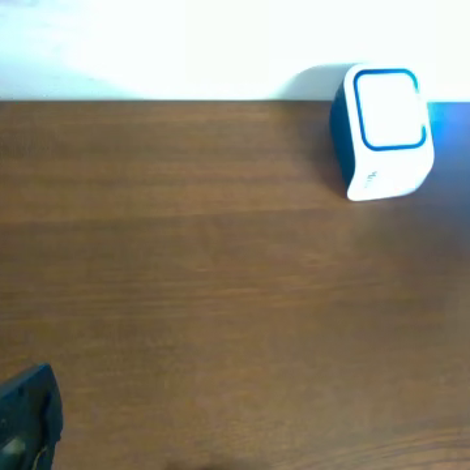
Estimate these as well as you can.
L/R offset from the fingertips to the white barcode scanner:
Right: 113 millimetres
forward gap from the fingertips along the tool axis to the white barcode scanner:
375 millimetres
